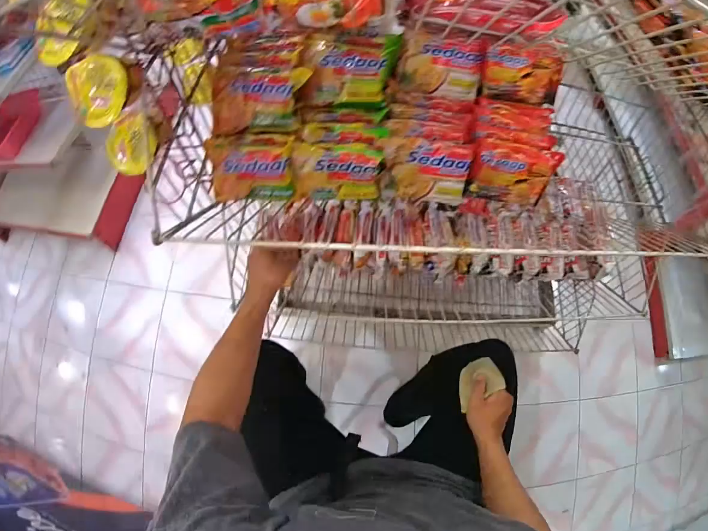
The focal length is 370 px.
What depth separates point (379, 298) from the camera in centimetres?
117.7

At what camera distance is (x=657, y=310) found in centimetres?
106.6

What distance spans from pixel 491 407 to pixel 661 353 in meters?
1.12

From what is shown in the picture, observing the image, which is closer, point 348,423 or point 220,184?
point 220,184

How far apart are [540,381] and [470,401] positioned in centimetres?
64.1

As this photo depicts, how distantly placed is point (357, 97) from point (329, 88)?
44 millimetres

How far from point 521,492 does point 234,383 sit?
43.7cm

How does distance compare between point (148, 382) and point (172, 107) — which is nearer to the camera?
point (172, 107)

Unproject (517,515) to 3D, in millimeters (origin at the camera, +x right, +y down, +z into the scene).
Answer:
(217, 349, 386)

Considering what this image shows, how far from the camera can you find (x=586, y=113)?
3.899ft

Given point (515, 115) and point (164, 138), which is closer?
point (164, 138)

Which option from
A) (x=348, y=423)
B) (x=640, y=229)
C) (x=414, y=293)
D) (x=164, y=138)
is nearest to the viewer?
(x=164, y=138)

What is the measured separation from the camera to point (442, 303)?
116.6cm

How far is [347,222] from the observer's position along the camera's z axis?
800 mm

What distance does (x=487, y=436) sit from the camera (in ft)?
1.64

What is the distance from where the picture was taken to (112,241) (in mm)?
1177

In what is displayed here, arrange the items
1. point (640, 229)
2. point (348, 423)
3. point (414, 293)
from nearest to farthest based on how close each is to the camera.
point (640, 229), point (348, 423), point (414, 293)

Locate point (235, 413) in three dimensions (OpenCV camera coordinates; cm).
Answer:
(-15.0, 18.7, 42.1)

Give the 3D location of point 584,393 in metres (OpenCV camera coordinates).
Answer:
(0.780, 0.456, 1.037)

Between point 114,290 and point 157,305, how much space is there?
190 millimetres

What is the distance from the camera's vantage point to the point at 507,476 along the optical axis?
1.505 feet

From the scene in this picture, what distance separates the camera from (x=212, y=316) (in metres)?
1.18

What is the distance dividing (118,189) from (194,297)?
0.50m
